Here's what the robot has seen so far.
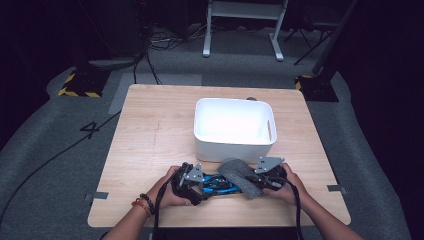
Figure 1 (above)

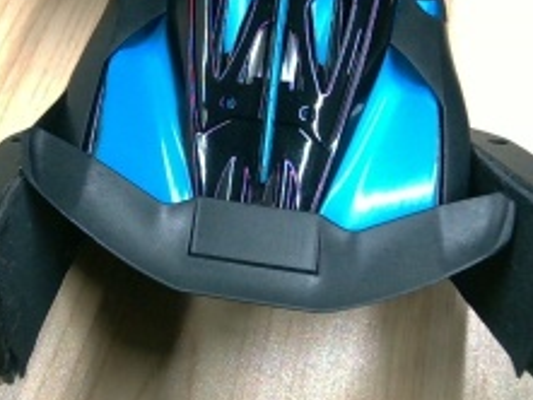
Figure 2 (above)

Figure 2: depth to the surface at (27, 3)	12 centimetres.
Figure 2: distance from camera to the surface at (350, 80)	8 centimetres.
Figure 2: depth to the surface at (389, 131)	8 centimetres.
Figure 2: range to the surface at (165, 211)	7 centimetres.
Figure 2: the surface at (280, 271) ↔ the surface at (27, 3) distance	10 centimetres.
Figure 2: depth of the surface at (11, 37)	12 centimetres.
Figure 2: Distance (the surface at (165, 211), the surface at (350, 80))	4 centimetres.
